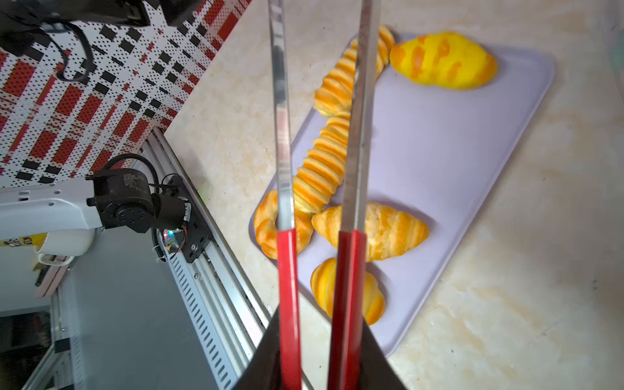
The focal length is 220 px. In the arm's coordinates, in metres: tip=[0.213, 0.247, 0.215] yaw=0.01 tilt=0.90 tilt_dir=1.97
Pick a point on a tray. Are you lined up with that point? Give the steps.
Tray: pixel (447, 136)
Going straight down, the gripper lands at: (384, 288)
Error right in the picture ≈ 0.096 m
Error up in the picture ≈ 0.168 m
Picture right, in the arm's axes = (cos(yaw), sin(yaw)) = (cos(0.01), sin(0.01)) = (1.000, 0.010)
Picture up, in the arm's axes = (-sin(yaw), cos(yaw)) = (-0.010, 1.000)
Move = error right · picture right + error up · picture up = 0.096 · (1.000, 0.010) + 0.168 · (-0.010, 1.000) = (0.094, 0.169) m
Target = tip + move = (0.213, 0.247) + (0.094, 0.169) = (0.307, 0.416) m
Length of the move = √(0.094² + 0.169²) = 0.193 m
Lined up (within 0.02 m)? 0.193 ≥ 0.02, so no
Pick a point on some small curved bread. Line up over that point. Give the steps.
Small curved bread: pixel (323, 275)
Going straight down, the gripper lands at: (384, 288)
Error right in the picture ≈ -0.062 m
Error up in the picture ≈ 0.015 m
Picture right, in the arm's axes = (cos(yaw), sin(yaw)) = (cos(0.01), sin(0.01)) = (1.000, 0.010)
Picture up, in the arm's axes = (-sin(yaw), cos(yaw)) = (-0.010, 1.000)
Move = error right · picture right + error up · picture up = -0.062 · (1.000, 0.010) + 0.015 · (-0.010, 1.000) = (-0.062, 0.014) m
Target = tip + move = (0.213, 0.247) + (-0.062, 0.014) = (0.151, 0.261) m
Length of the move = √((-0.062)² + 0.014²) = 0.064 m
Lined up before moving (within 0.02 m)? 0.064 ≥ 0.02, so no
